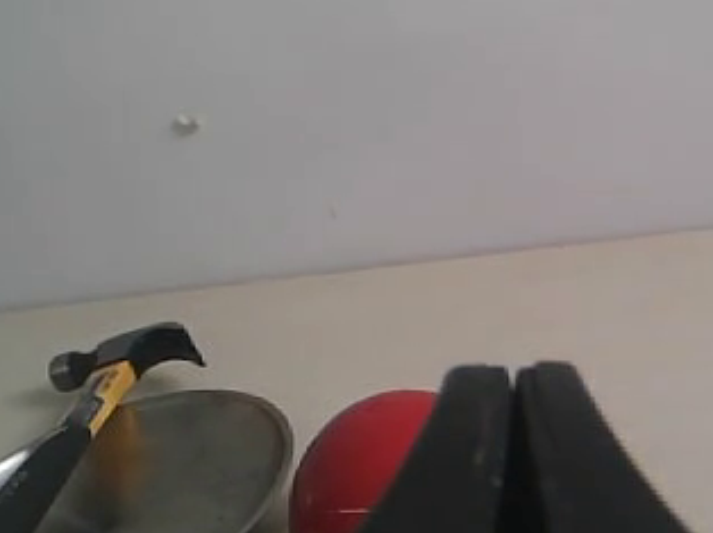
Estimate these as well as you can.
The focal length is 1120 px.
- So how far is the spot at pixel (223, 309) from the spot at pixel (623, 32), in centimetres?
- Straight line: 34.1 cm.
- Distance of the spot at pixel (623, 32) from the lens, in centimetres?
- Somewhere near 67.6 cm.
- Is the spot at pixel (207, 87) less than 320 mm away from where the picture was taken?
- No.
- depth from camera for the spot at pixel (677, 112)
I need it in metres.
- Its depth is about 0.691 m.
